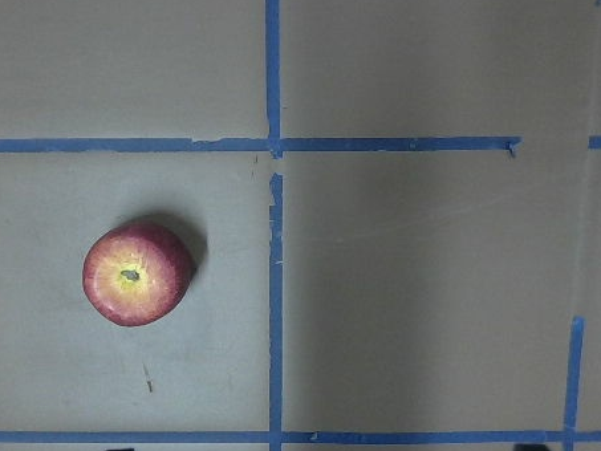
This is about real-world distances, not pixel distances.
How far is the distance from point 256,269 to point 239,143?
0.324ft

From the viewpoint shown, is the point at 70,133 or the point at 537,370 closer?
the point at 70,133

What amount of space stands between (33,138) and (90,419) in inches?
9.08

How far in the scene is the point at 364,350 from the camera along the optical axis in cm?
49.4

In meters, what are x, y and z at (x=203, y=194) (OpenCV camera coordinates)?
(-0.075, -0.024, 0.471)

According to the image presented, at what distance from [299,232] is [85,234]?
0.546 feet

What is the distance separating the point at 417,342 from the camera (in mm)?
494

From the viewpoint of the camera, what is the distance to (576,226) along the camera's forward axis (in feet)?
1.586

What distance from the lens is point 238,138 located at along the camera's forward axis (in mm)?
465

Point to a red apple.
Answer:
(138, 273)

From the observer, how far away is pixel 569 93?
46.8cm

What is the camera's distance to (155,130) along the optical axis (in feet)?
1.516

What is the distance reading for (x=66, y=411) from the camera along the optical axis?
49.4 centimetres

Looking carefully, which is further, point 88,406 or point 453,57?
point 88,406

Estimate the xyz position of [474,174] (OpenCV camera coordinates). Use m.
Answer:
(0.132, -0.039, 0.475)

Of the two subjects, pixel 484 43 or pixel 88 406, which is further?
pixel 88 406

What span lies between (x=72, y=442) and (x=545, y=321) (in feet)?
1.300

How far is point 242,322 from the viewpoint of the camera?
488 mm
